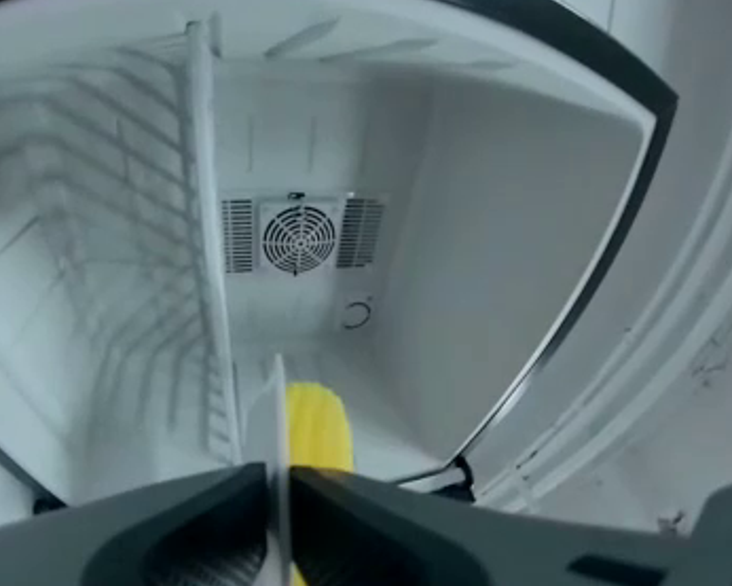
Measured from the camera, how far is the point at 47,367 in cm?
18.5

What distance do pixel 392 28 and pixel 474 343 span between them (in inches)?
10.39

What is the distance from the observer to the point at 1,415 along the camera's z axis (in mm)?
118

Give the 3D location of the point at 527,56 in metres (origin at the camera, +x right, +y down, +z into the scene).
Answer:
(0.068, -0.092, 0.110)

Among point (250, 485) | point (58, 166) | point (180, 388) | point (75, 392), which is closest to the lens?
point (250, 485)

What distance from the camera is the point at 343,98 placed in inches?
11.01

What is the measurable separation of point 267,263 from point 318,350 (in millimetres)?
159

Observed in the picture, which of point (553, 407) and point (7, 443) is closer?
point (7, 443)

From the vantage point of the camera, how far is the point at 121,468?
23.5 cm

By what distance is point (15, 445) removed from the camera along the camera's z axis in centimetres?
12.8

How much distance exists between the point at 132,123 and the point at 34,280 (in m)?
0.164

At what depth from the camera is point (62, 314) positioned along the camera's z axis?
0.722 ft

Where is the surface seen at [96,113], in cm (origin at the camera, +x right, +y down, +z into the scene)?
(-22.2, -16.5, 19.3)

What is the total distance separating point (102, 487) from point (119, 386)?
133 millimetres

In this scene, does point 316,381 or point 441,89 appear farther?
point 316,381

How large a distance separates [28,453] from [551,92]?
426mm

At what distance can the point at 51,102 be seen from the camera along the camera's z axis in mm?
167

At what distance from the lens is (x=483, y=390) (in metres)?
0.296

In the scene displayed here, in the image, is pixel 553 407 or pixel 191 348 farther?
pixel 553 407

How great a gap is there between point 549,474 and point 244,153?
91.64 inches

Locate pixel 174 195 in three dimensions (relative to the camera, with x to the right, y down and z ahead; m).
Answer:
(-0.181, -0.099, 0.266)

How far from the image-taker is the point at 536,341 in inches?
9.61

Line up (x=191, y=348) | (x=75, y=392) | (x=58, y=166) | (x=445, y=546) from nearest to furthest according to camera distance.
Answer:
1. (x=445, y=546)
2. (x=58, y=166)
3. (x=75, y=392)
4. (x=191, y=348)
